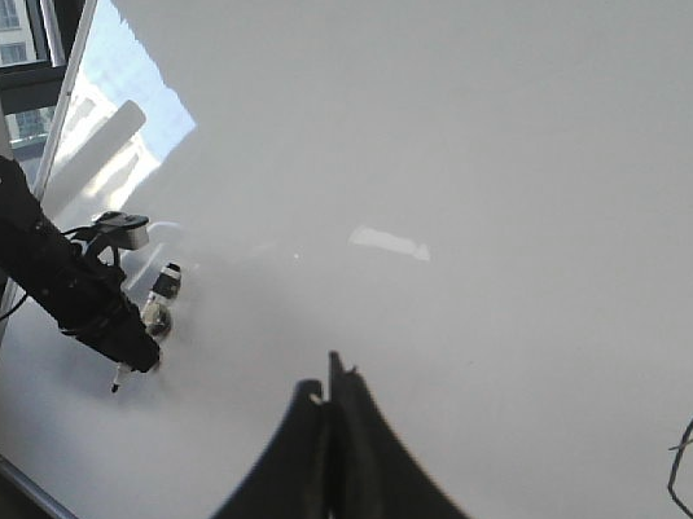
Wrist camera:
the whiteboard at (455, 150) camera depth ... 50 centimetres
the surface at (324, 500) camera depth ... 8 centimetres
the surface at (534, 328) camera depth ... 45 centimetres
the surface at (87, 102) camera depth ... 80 centimetres
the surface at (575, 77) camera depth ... 46 centimetres
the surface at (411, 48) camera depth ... 54 centimetres
